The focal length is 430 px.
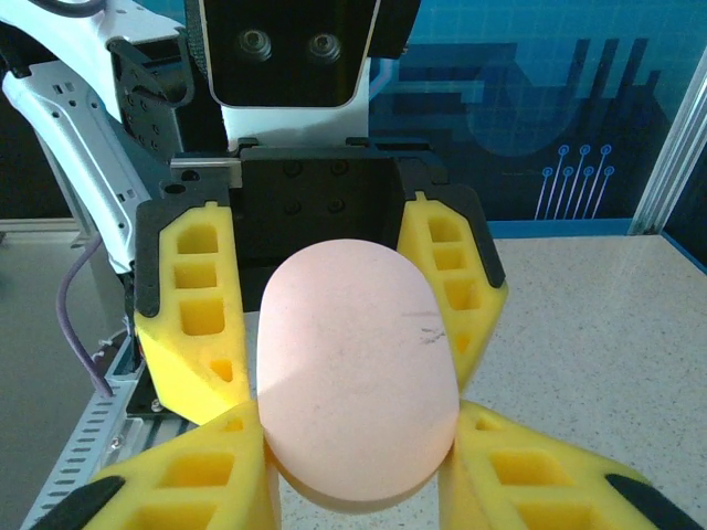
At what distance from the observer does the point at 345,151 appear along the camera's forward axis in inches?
6.08

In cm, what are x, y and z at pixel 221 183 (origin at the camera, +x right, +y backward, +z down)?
(-4.2, -13.5, -2.7)

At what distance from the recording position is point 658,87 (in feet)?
2.245

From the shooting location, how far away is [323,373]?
3.32 inches

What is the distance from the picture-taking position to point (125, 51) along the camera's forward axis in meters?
0.248

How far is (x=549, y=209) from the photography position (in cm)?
81.0

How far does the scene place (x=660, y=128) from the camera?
724mm

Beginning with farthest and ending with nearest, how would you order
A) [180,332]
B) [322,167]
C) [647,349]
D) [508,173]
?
[508,173] → [647,349] → [322,167] → [180,332]

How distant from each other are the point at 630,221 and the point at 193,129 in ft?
2.791

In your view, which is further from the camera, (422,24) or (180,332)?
(422,24)

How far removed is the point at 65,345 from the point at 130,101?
43.6cm

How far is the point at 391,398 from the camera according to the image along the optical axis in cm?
8.2

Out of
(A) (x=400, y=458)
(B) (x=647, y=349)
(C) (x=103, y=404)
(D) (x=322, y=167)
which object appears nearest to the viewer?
(A) (x=400, y=458)

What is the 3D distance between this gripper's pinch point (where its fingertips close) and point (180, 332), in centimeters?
5.0

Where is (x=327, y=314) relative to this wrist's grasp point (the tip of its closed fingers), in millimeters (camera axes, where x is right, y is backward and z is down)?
(-7, 0, -25)

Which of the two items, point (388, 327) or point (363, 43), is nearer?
point (388, 327)

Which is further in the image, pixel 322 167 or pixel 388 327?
pixel 322 167

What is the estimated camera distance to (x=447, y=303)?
0.407 ft

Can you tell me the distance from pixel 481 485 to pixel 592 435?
47.0 cm

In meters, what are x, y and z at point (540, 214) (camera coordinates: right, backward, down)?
(0.352, -0.817, -0.104)

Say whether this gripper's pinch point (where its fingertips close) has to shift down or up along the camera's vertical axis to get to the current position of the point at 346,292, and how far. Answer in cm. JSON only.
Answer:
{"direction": "up", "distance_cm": 3.0}

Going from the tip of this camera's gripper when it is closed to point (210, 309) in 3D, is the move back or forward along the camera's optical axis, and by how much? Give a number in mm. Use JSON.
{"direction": "forward", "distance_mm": 19}

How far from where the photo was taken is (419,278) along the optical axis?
0.102 m

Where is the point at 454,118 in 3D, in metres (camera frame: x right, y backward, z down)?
(0.163, -0.706, -0.247)

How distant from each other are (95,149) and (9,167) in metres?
0.512

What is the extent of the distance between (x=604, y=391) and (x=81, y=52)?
1.913 ft
